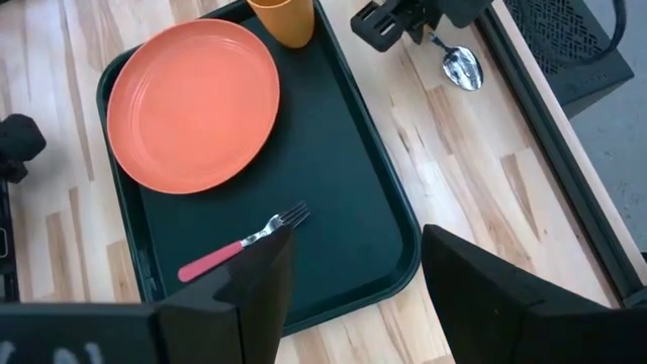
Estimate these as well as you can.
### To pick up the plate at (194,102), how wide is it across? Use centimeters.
25.0

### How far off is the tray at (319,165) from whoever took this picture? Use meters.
0.418

